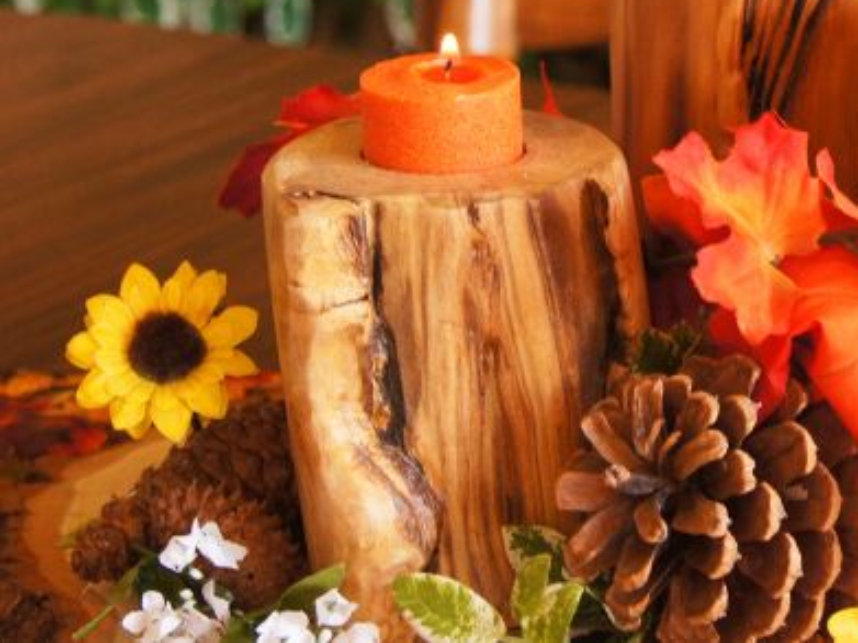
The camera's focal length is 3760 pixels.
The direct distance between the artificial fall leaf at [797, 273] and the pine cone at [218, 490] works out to 16.0 cm.
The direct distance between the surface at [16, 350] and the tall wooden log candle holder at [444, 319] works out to 34.0 cm.
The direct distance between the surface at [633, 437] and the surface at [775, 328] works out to 4.3 cm.
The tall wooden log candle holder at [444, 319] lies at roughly 89.0 cm from the camera.
